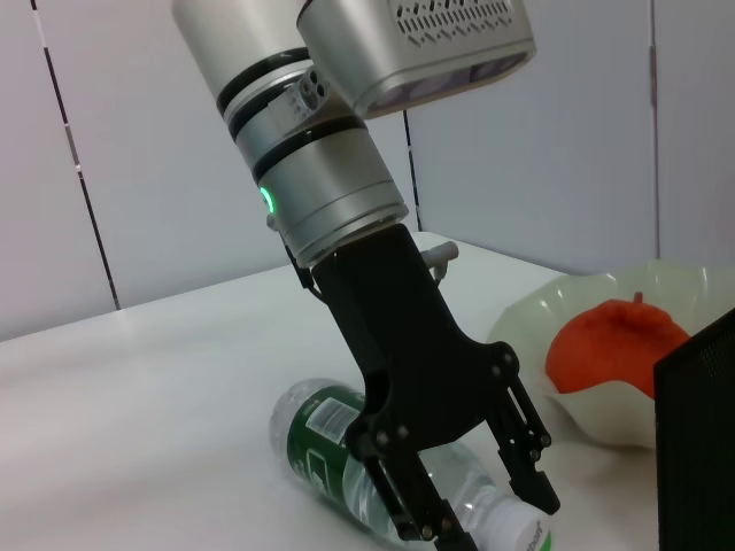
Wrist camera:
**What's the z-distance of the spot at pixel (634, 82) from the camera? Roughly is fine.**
57 centimetres

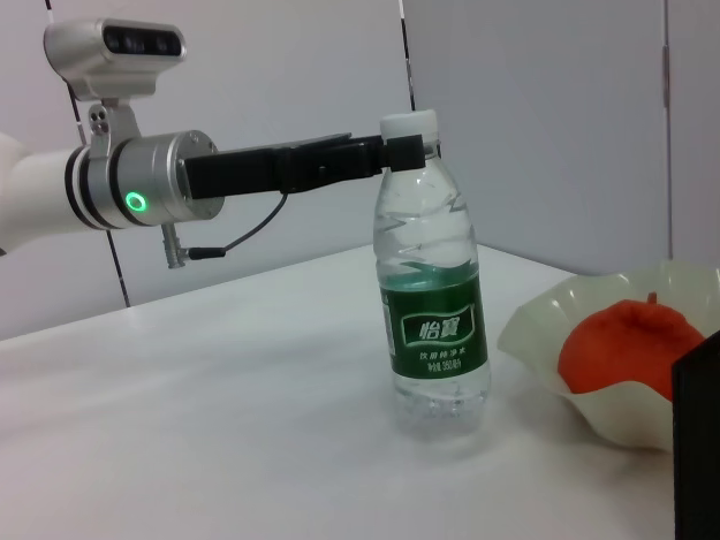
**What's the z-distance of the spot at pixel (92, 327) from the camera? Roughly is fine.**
77 centimetres

